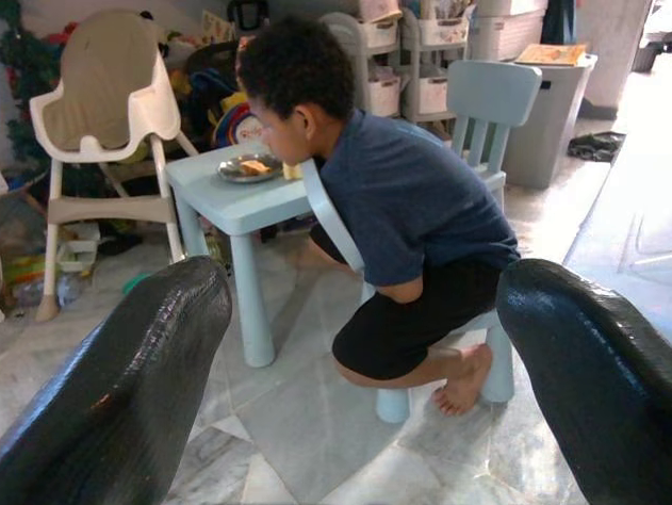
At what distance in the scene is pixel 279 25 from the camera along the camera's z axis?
69.5 centimetres

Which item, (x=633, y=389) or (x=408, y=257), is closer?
(x=633, y=389)

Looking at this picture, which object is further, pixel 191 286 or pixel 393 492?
pixel 393 492

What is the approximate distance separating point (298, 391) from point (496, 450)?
482mm

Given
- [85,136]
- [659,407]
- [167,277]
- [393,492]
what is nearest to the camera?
[659,407]

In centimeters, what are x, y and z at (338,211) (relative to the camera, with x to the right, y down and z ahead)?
(0.3, -6.7, 72.0)

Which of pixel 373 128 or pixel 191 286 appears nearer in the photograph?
pixel 191 286

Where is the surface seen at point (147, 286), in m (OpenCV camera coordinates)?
(-0.034, 0.006, 0.080)

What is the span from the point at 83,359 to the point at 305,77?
27.01 inches

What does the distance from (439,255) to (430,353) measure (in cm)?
21.0

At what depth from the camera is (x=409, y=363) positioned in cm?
80.9

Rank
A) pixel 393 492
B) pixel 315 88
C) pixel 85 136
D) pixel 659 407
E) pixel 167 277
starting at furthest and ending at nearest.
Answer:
pixel 85 136
pixel 393 492
pixel 315 88
pixel 167 277
pixel 659 407

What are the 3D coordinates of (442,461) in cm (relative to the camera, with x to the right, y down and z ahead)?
(22.9, 45.1, 93.4)

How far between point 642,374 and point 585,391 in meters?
0.012

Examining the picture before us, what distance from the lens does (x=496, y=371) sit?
39.98 inches

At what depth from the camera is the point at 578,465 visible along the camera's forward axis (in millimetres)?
76

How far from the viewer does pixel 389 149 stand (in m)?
0.723

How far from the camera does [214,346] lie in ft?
0.312

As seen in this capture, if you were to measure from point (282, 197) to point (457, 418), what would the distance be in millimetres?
661

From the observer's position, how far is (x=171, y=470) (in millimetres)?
76

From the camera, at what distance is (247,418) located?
41.48 inches

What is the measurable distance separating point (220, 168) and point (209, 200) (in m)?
0.149

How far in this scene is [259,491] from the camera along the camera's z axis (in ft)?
2.963
